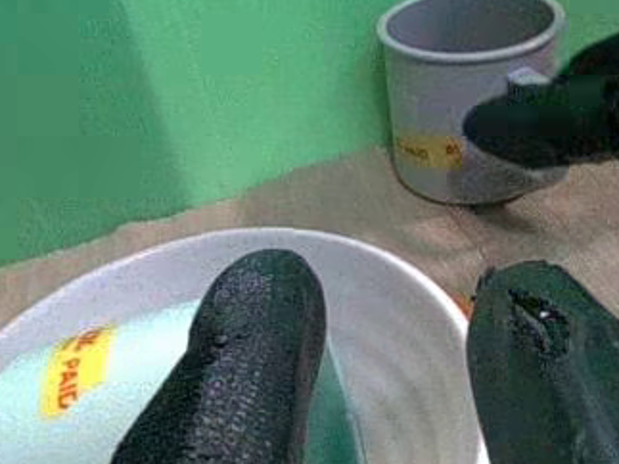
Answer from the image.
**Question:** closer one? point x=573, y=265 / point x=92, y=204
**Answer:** Point x=573, y=265.

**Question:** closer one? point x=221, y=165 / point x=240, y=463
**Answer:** Point x=240, y=463.

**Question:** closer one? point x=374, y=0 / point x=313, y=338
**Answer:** Point x=313, y=338.

